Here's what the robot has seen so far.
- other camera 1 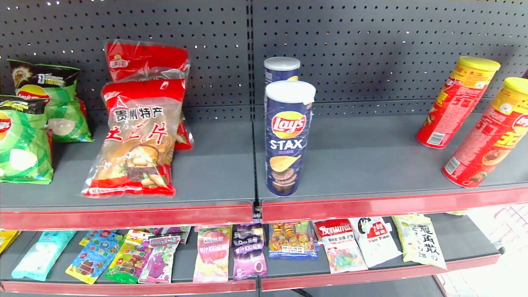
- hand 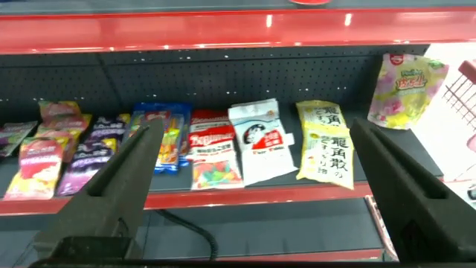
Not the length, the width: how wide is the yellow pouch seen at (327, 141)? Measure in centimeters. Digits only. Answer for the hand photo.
12.6
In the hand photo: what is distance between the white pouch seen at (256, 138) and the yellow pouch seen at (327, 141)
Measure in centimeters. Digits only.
19.2
